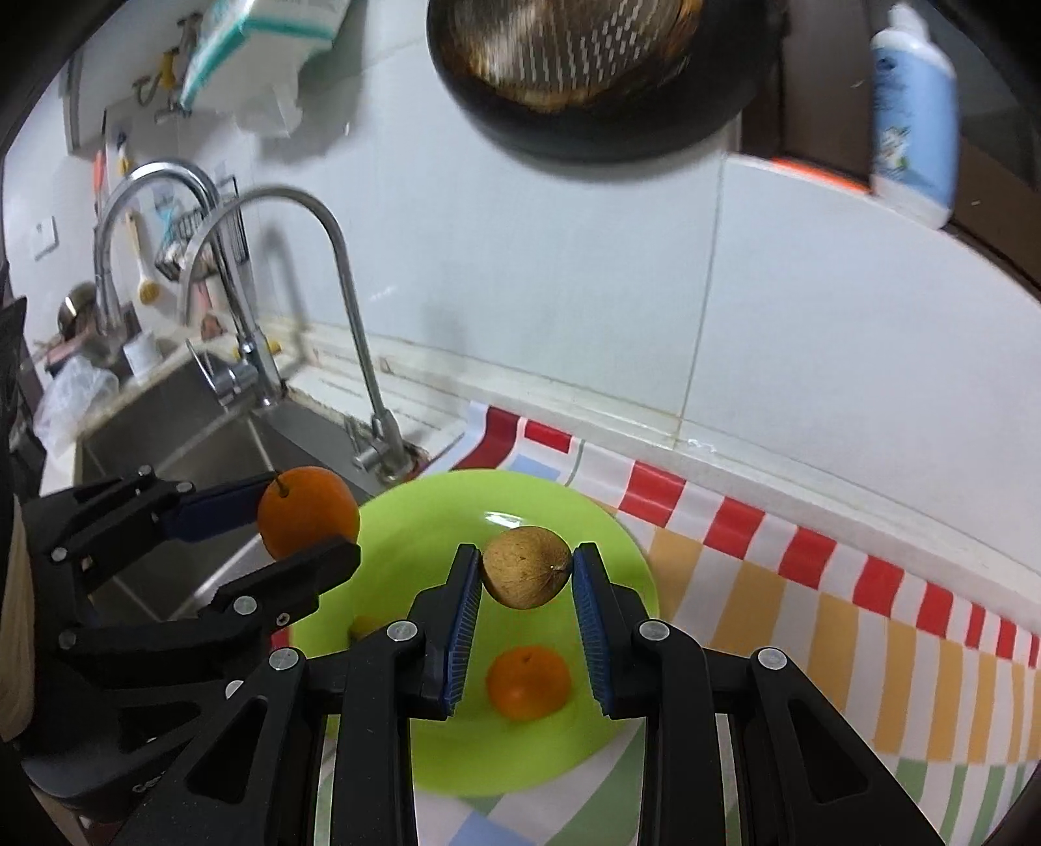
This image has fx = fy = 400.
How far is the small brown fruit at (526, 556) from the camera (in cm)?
12.0
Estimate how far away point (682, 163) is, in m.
0.175
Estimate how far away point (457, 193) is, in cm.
26.2
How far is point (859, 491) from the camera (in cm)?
21.6
